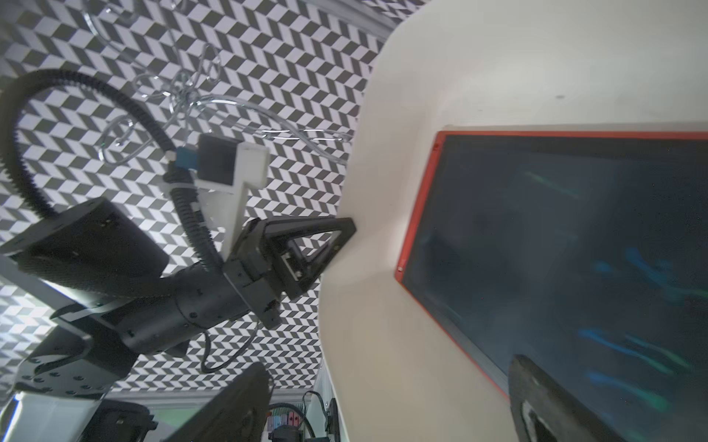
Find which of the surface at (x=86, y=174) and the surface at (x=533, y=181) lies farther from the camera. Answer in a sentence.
The surface at (x=86, y=174) is further.

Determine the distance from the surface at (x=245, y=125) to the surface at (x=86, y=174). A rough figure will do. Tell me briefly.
Best guess: 32 centimeters.

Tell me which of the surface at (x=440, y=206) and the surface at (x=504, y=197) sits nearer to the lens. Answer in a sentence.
The surface at (x=504, y=197) is the nearer one.

